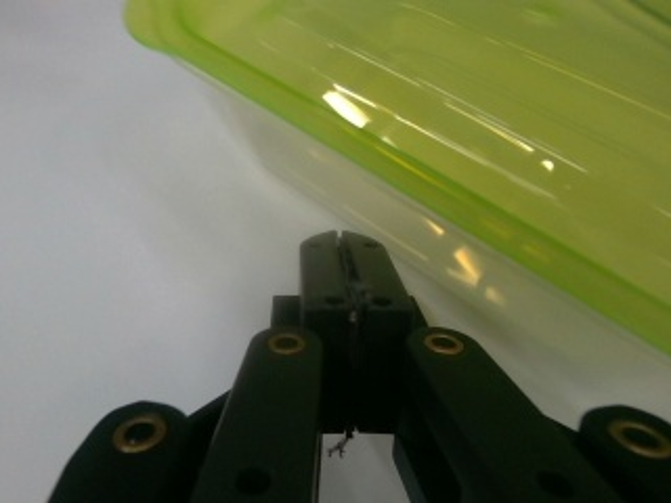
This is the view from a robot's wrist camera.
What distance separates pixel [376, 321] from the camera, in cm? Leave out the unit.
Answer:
7.6
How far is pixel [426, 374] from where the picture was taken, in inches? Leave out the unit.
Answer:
2.6
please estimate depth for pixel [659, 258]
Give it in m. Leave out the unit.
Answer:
0.119
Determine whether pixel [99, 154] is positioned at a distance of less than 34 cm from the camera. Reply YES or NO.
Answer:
YES
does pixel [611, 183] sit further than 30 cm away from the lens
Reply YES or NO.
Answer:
NO
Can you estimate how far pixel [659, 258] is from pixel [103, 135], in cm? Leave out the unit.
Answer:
16.4
